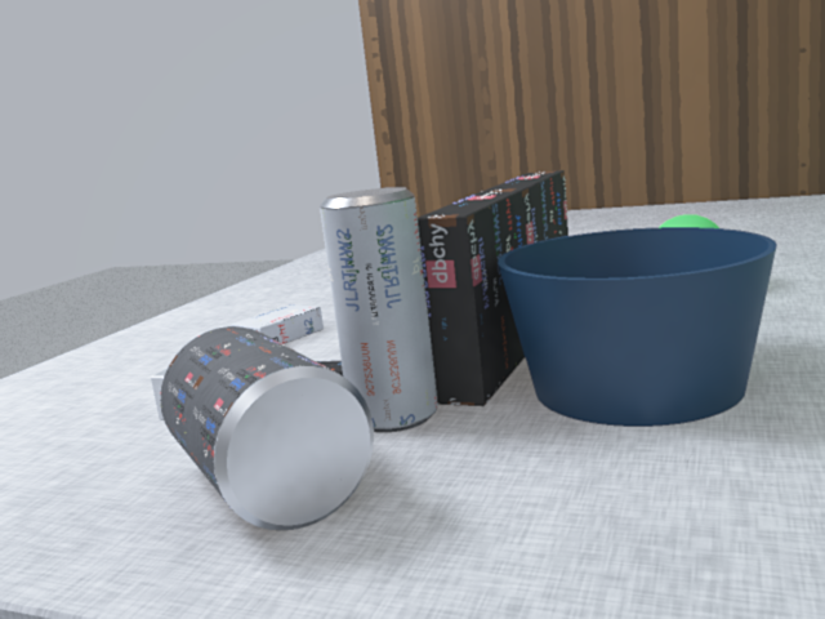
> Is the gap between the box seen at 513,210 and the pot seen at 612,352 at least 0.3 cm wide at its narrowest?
yes
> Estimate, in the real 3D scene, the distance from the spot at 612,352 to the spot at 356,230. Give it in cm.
14.8 cm
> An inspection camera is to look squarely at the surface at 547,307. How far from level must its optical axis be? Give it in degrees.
11°
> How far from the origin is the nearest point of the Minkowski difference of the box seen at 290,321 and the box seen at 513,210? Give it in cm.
16.9 cm
